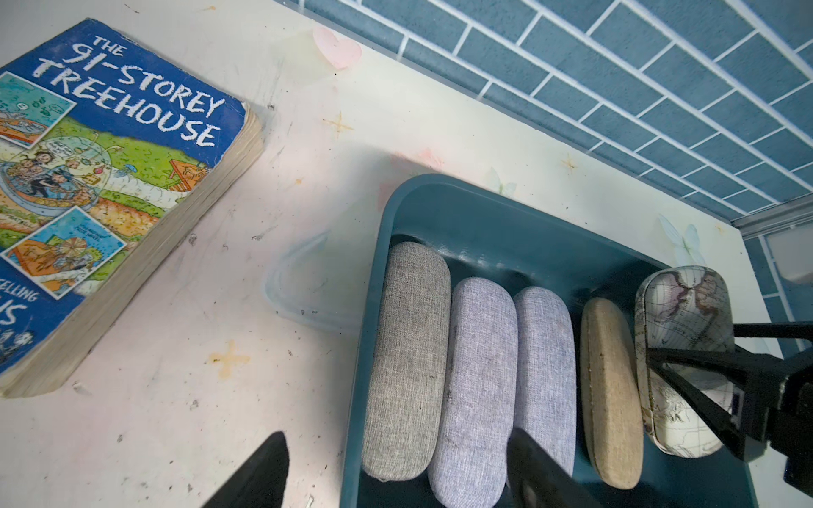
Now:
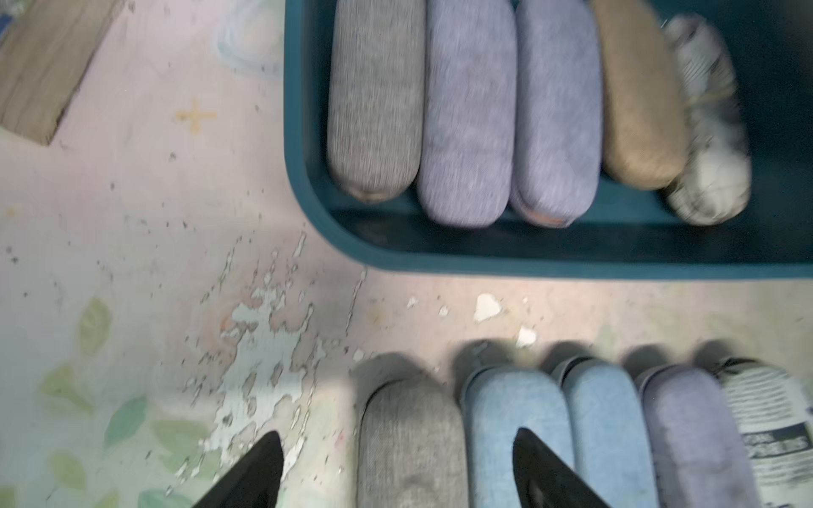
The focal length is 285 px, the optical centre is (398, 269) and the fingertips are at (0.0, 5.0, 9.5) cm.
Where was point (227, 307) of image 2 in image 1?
out of view
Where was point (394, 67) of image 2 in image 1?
[425, 362]
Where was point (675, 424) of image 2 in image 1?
out of view
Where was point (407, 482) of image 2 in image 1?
out of view
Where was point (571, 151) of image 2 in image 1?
[556, 448]
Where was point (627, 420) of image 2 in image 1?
out of view
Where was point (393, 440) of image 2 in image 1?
out of view
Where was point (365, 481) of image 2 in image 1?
out of view
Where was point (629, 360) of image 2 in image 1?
out of view
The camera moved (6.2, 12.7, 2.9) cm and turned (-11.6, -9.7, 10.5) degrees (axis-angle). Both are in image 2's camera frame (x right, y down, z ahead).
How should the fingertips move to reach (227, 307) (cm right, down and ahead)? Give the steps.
Same point in image 1: out of view, so can't triangulate
Depth by eye ≈ 17.3 cm
Right of the camera ≈ -10.4 cm
Down from the camera ≈ 2.1 cm
From the fingertips = (right, down, depth) - fingertips = (-10.4, 2.1, 17.3) - (0.0, 5.0, 9.5) = (-10.4, -2.9, 7.8) cm
Between the fingers? no
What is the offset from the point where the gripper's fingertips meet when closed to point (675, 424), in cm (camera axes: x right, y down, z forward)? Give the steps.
Same point in image 1: out of view, so can't triangulate
Depth by eye ≈ 17.9 cm
Right of the camera ≈ 17.5 cm
Down from the camera ≈ 9.1 cm
From the fingertips = (right, down, depth) - fingertips = (17.5, 9.1, 17.9) - (0.0, 5.0, 9.5) = (17.5, 4.1, 8.4) cm
Between the fingers? no
